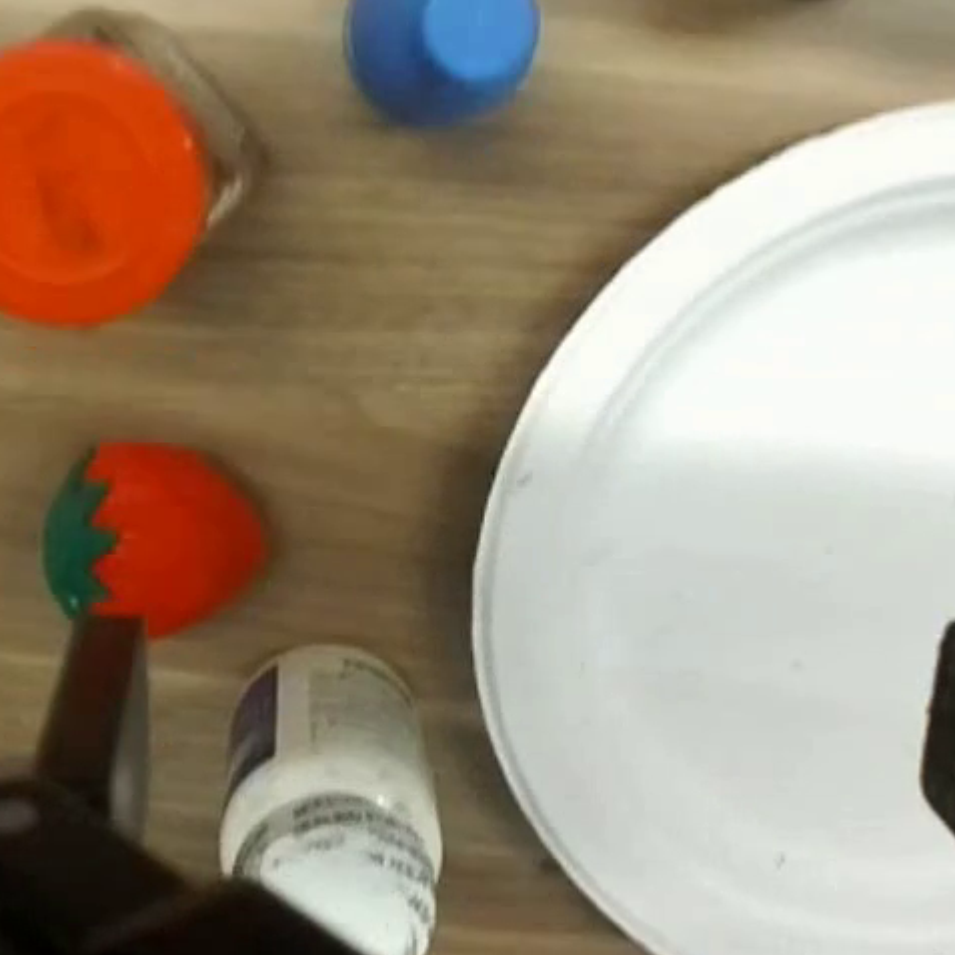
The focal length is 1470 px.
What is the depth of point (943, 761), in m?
0.159
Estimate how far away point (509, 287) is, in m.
0.332
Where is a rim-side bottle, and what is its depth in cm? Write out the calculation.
Pixel: (341, 781)
Edge pixels: (227, 794), (440, 818)
Apparent size = √((440 − 227)² + (818 − 794)²) = 214 px
Physical size ≈ 4.4 cm
Depth = focal length × physical size ÷ apparent size = 1470 × 4.4 ÷ 214 = 30.2 cm
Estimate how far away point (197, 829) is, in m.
0.373
